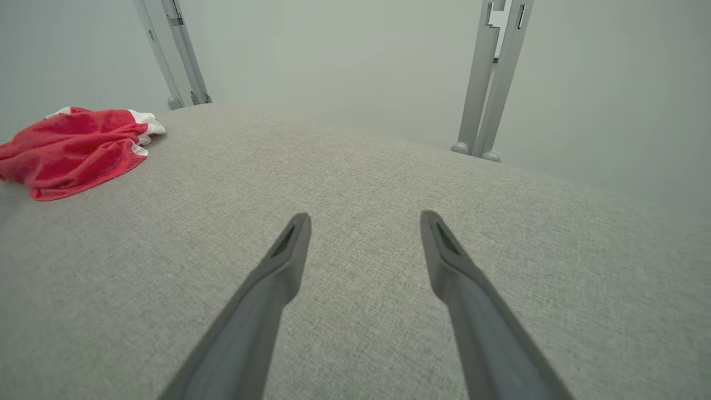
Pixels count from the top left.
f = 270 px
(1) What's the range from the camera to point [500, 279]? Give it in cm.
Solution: 16.9
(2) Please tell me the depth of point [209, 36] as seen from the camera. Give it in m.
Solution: 0.925
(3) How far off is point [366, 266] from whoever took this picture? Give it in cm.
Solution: 18.0
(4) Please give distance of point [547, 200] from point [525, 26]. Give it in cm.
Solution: 37.7
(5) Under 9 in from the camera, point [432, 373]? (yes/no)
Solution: yes
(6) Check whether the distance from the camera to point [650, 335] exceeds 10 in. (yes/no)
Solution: no
